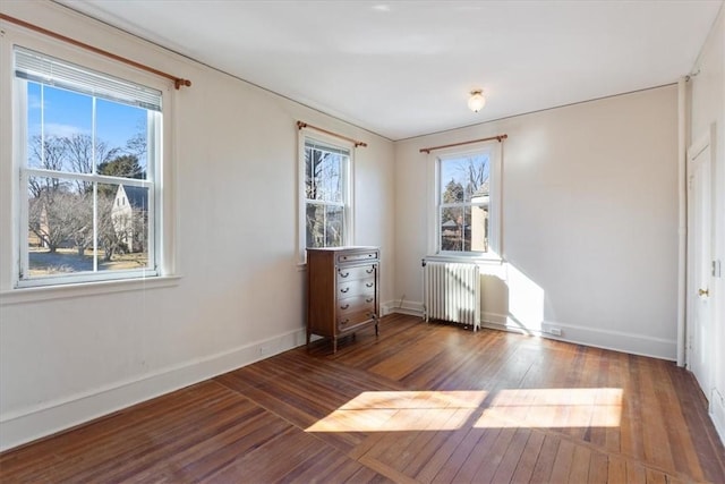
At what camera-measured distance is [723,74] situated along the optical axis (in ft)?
7.17

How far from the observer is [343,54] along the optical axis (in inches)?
111

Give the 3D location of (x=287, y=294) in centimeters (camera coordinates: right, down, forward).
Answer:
(-84, 58, 373)

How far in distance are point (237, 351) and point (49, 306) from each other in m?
1.48

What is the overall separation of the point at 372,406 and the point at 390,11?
9.24 ft

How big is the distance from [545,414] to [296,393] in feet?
6.16

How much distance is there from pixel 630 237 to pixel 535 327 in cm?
145

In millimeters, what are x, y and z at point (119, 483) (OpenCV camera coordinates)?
(-1257, 1248, 1723)

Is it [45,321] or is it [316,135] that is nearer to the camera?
[45,321]

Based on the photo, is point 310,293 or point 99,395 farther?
point 310,293

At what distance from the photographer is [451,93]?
3604 millimetres

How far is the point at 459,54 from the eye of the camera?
2816 mm

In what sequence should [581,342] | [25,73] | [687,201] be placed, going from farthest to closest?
[581,342] → [687,201] → [25,73]

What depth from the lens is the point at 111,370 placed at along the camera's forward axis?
2.42m

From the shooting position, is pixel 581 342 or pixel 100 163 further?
pixel 581 342

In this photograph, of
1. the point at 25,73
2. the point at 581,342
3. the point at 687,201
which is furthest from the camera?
the point at 581,342

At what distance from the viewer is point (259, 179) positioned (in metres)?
3.45

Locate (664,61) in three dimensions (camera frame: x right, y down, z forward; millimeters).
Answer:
(2656, -1585, 2930)

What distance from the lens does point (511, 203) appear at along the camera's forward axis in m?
4.37

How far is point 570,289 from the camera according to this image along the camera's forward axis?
393 centimetres

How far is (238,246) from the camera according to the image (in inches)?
128

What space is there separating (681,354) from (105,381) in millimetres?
4982

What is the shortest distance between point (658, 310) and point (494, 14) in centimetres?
332
